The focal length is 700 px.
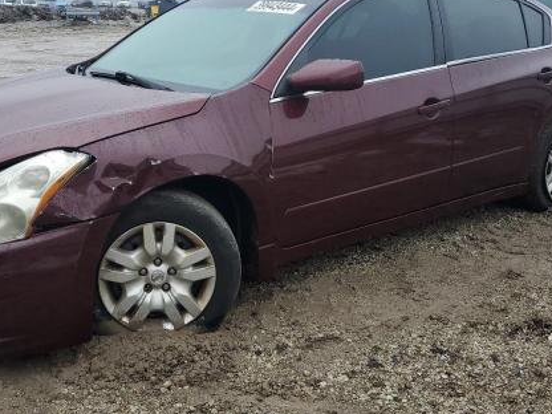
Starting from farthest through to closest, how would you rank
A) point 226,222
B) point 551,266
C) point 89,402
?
point 551,266 → point 226,222 → point 89,402

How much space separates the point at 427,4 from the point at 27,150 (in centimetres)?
253

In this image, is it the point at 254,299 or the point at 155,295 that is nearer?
the point at 155,295

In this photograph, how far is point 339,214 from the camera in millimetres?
3583

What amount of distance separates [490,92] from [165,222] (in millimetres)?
2319

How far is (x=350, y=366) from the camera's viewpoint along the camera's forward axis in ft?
9.79

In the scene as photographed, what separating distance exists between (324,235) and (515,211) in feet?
6.69

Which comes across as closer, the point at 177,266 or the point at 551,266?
the point at 177,266

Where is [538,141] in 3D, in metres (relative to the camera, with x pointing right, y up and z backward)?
(1.69, 0.43, -4.68)

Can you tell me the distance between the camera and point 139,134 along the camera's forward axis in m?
2.87

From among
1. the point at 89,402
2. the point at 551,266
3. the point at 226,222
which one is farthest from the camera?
the point at 551,266

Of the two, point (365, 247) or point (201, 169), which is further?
point (365, 247)

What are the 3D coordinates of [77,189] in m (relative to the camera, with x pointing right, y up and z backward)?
(-0.76, 0.07, -2.66)

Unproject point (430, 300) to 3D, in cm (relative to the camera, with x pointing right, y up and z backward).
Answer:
(78, -48, -366)

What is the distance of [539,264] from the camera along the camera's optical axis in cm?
414

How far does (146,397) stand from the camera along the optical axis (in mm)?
2677

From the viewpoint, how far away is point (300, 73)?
3275 mm

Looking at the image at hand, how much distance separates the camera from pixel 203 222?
300 centimetres

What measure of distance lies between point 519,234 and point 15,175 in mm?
3254

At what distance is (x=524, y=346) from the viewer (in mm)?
3184

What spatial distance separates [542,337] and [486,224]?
1.59 m

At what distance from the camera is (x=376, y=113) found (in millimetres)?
3649

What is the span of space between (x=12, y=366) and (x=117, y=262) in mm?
625
